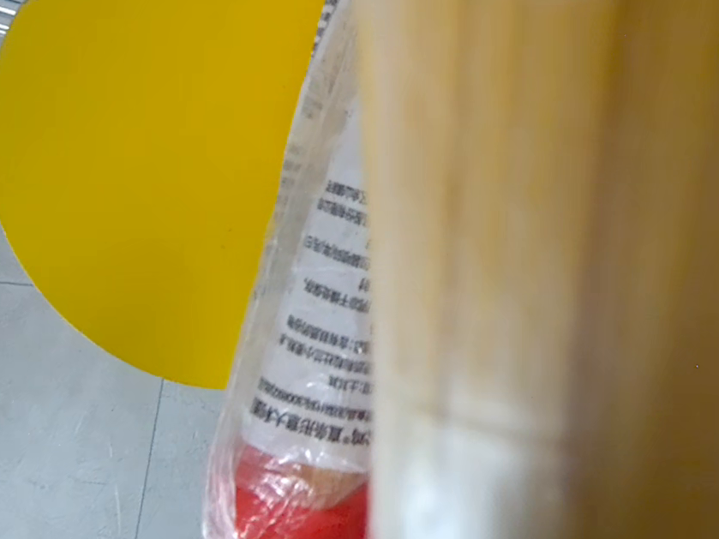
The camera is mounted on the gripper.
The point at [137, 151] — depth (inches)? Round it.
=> 10
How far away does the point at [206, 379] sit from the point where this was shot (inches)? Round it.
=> 11
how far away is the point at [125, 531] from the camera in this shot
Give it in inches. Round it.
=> 32
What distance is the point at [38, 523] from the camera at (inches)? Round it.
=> 31
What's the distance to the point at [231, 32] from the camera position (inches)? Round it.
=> 10
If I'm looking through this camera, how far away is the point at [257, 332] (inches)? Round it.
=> 6
